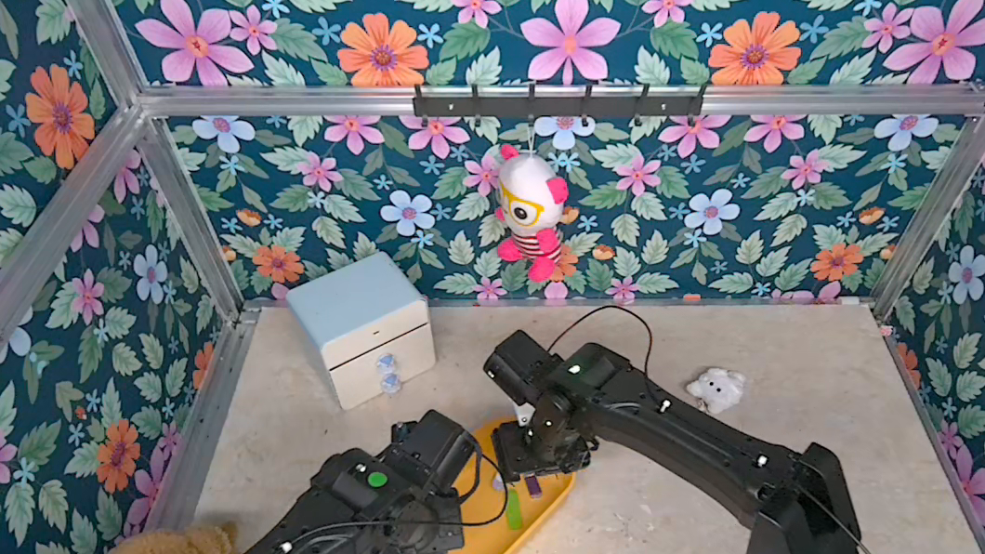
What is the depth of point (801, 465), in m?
0.554
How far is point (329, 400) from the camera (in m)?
1.078
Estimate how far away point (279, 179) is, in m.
1.068
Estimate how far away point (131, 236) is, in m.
0.980
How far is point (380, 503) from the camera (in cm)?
54.3
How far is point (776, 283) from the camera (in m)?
1.243
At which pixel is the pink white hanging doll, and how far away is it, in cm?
(534, 210), 99.1 cm
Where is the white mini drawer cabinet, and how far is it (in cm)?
(371, 323), 98.5 cm
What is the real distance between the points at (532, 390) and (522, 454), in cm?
12.5
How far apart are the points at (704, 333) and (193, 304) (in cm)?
88.4
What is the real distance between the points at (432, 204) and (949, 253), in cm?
83.3
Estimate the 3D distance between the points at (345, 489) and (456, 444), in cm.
12.7
